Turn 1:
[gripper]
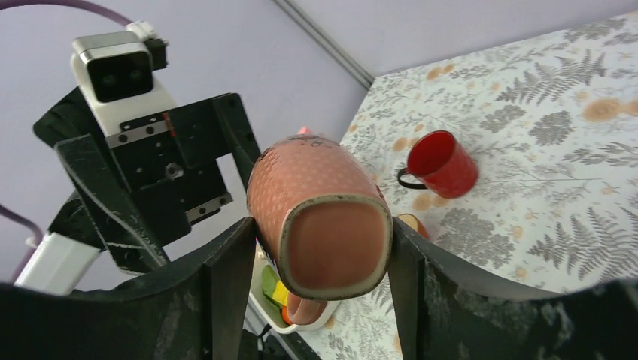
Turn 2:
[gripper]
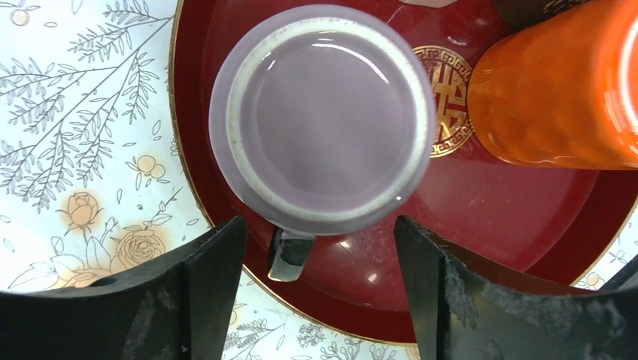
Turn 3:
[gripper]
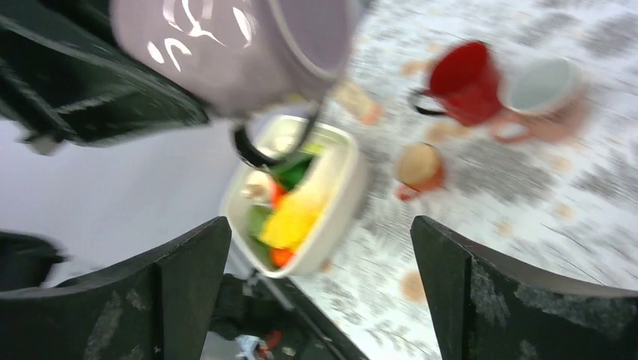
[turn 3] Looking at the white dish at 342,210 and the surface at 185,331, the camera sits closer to the surface at 185,331.
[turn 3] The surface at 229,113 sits 16.2 cm from the camera.
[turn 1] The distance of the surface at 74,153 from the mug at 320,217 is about 18.8 cm.
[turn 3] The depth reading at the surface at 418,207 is 47.5 cm.
